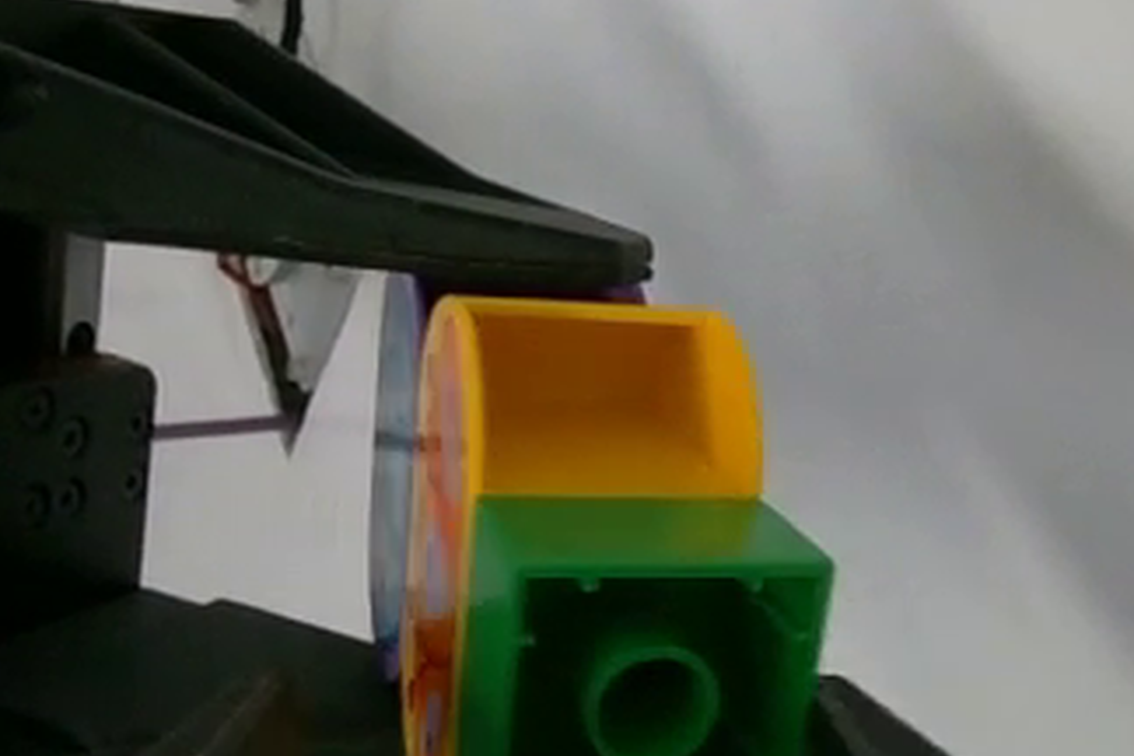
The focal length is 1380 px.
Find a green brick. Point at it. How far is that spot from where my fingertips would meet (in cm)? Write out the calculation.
Where the fingertips would meet: pixel (538, 711), depth ≈ 14.9 cm
Green brick: pixel (645, 631), depth ≈ 12.6 cm
Forward = object depth - fingertip depth = 12.6 - 14.9 = -2.3 cm
Right of the fingertips ≈ 1.0 cm
Down from the fingertips ≈ -1.0 cm
Distance = √(forward² + right² + down²) = √((-2.3)² + 1.0² + (-1.0)²) = 2.7 cm
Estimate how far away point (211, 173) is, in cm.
15.7
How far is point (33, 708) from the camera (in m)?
0.175
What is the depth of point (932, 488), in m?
0.294
